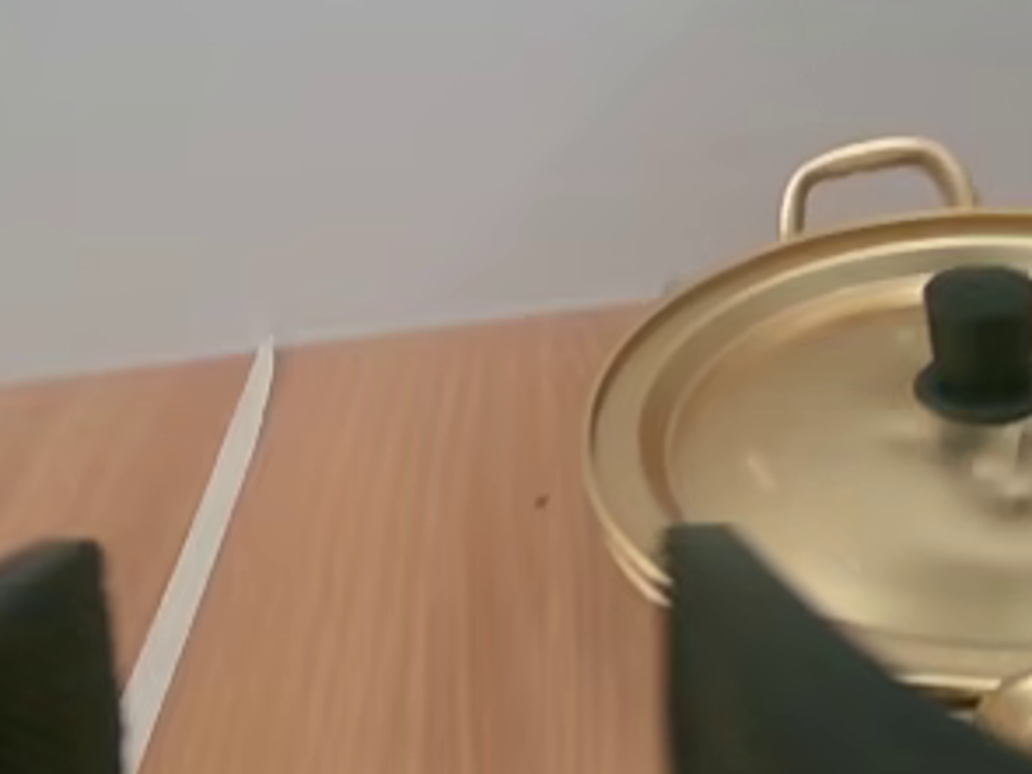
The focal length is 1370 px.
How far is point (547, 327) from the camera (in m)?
0.503
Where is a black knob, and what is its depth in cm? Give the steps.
Location: (988, 383)
Edges: (984, 267), (984, 422)
Apparent span = 422 - 267 = 155 px
Real span ≈ 3.1 cm
Depth = focal length * real span / apparent span = 1370 * 3.1 / 155 = 27.4 cm
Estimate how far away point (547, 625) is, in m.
0.358
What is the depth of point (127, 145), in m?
0.483
